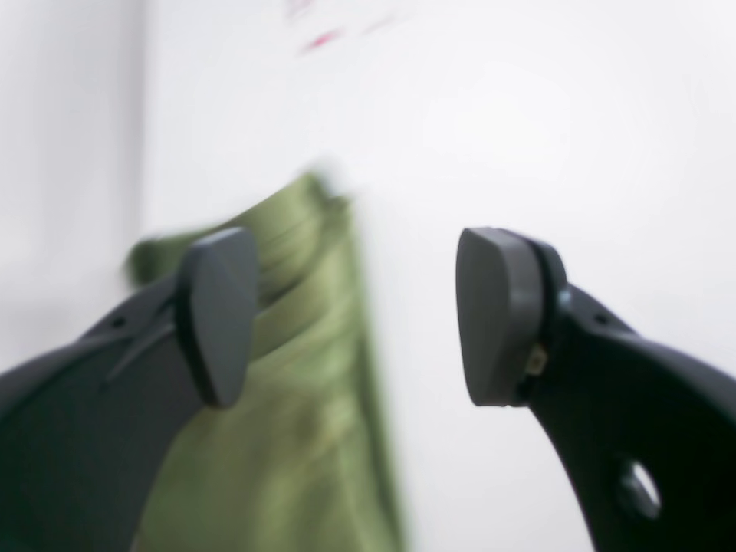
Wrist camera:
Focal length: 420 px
Question: In this image, is the spot at column 649, row 179 over 16 cm away from the camera? (yes/no)
Answer: yes

Question: Compared with the spot at column 614, row 143, is the spot at column 374, row 427 farther from the camera? (yes/no)
Answer: yes

Question: The spot at column 688, row 335 is less than 9 cm from camera, true? (yes/no)
Answer: no

Question: I'd like the distance from the camera to the spot at column 342, row 116. Round it. Reply in plain English.
Answer: The spot at column 342, row 116 appears at a camera distance of 29 cm.

Question: How far back from the lens is the spot at column 346, row 271? Round it. Reply in plain English.
Answer: The distance from the camera to the spot at column 346, row 271 is 27 cm.

Question: What's the camera's distance to the spot at column 401, row 464? Round it. Reply in plain English.
Answer: The z-distance from the camera to the spot at column 401, row 464 is 24 cm.

Question: Straight-line distance, the spot at column 614, row 143 to the spot at column 688, row 335? Round it. Reply in plain English.
Answer: Going straight from the spot at column 614, row 143 to the spot at column 688, row 335 covers 10 cm.

Question: Please compute the straight-line distance between the spot at column 401, row 464 and the spot at column 649, row 179. Round it. Reply in plain English.
Answer: Taking depth into account, the spot at column 401, row 464 and the spot at column 649, row 179 are 20 cm apart.

